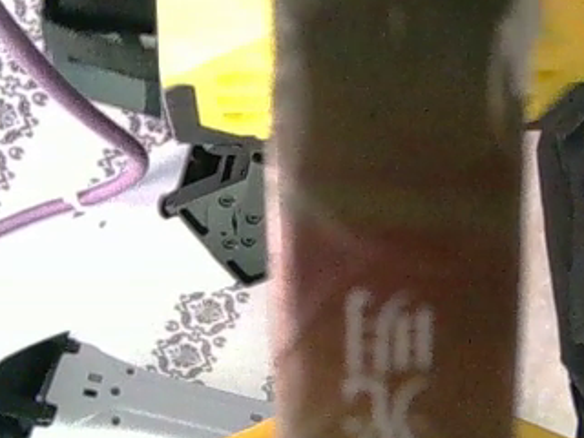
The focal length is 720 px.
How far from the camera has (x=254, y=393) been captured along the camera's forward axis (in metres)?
0.861

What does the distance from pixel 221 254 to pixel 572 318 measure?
0.200 m

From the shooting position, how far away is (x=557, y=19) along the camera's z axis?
0.117 metres

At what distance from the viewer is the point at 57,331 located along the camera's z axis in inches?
15.04

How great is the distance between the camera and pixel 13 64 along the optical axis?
70.2 centimetres

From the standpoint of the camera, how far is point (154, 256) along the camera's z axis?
33.7 cm

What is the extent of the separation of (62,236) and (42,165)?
424mm

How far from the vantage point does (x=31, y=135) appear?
2.394ft

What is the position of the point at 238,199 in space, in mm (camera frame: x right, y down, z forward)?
(-21, -8, 299)

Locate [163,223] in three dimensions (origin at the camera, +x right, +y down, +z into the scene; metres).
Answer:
(-0.054, 0.001, 0.321)

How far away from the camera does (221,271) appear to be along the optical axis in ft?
1.096

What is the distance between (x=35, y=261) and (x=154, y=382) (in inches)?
5.89

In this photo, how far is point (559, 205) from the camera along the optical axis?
0.466m

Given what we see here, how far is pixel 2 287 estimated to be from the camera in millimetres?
365

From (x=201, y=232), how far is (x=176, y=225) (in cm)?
1.1

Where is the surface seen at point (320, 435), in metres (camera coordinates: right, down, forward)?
(0.002, 0.014, 0.047)

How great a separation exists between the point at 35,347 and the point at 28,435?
0.049 meters
